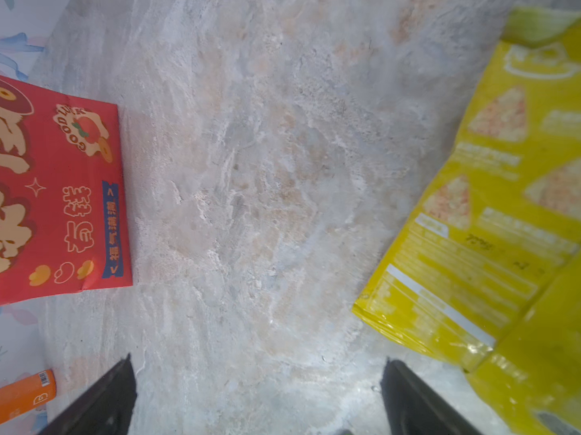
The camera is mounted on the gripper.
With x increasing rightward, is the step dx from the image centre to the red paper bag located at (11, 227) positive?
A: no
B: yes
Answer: A
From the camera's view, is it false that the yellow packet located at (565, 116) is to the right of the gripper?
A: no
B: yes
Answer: A
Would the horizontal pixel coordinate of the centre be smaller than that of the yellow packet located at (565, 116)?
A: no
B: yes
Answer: B
